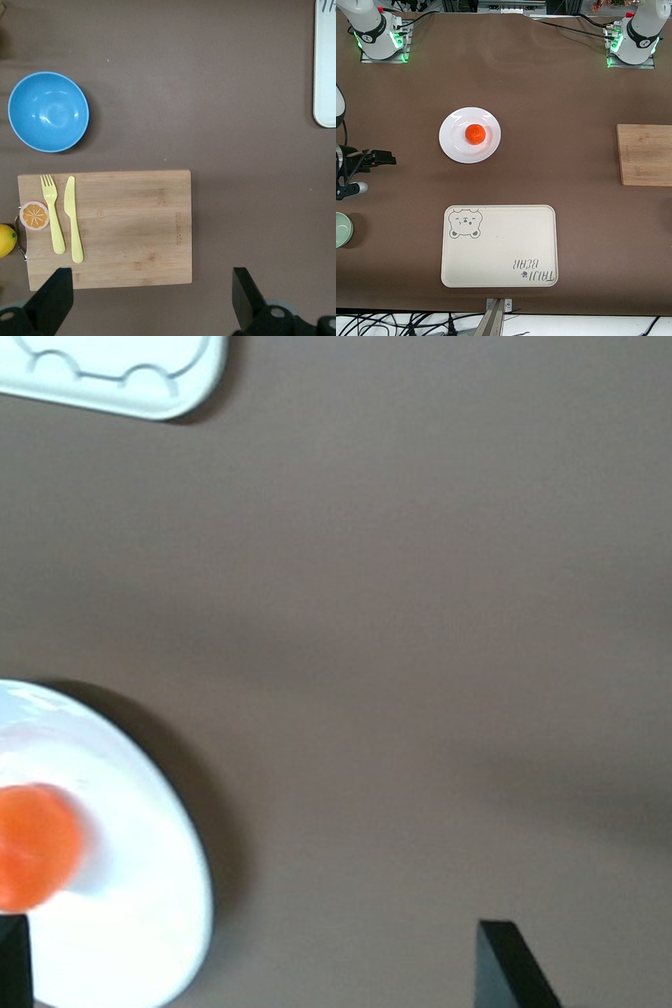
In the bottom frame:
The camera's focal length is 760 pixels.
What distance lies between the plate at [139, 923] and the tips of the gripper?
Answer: It measures 33.3 centimeters.
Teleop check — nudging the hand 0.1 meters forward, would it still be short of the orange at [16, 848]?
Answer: yes
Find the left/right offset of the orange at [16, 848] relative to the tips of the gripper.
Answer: Should be 15.1 centimeters to the left.
